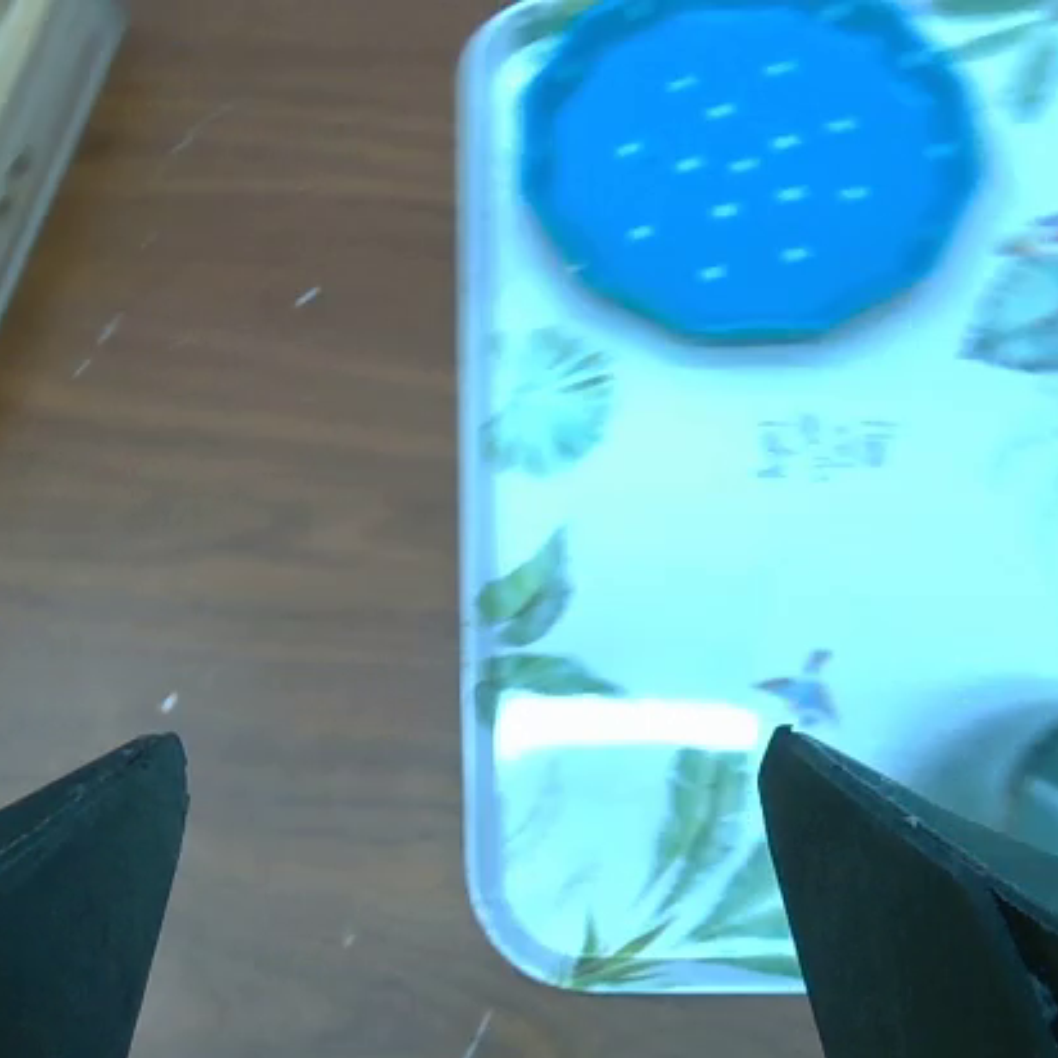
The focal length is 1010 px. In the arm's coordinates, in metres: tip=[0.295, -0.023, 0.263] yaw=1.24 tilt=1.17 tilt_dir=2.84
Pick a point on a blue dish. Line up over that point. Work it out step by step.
Blue dish: pixel (753, 168)
Where the gripper would land: (530, 866)
Offset right in the image ≈ 0.104 m
Offset up in the image ≈ 0.299 m
Image right, in the arm's axes = (cos(yaw), sin(yaw)) = (cos(1.24), sin(1.24)) = (0.325, 0.946)
Image up, in the arm's axes = (-sin(yaw), cos(yaw)) = (-0.946, 0.325)
Move = offset right × image right + offset up × image up = 0.104 × (0.325, 0.946) + 0.299 × (-0.946, 0.325) = (-0.249, 0.196) m
New position = tip + move = (0.295, -0.023) + (-0.249, 0.196) = (0.046, 0.173) m
Distance to move = √((-0.249)² + 0.196²) = 0.317 m
Lined up already (within 0.02 m)? 0.317 ≥ 0.02, so no
